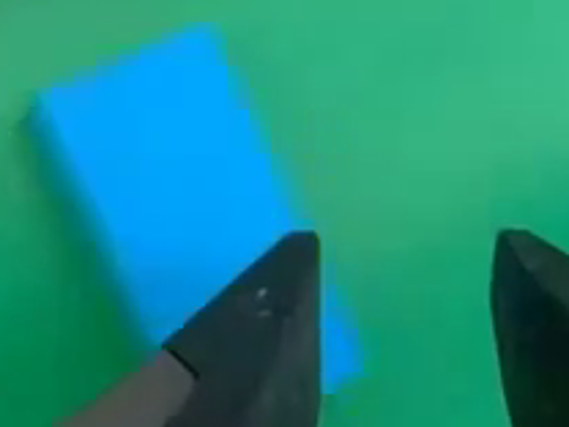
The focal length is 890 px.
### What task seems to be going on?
The gripper seems to be reaching to pick up or place a block.

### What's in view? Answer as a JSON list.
["blue block", "green surface", "dark gripper fingers"]

### is the spot at (529, 400) behind the spot at (34, 58) depth-wise
True or false?
False

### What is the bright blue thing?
It is a blurry, rectangular blue block.

### Distance of the blue block @ (170, 184) from the lens? (in centimetres) Just the number.
13.0

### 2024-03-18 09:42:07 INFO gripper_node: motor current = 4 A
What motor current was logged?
The logged motor current was 4 A.

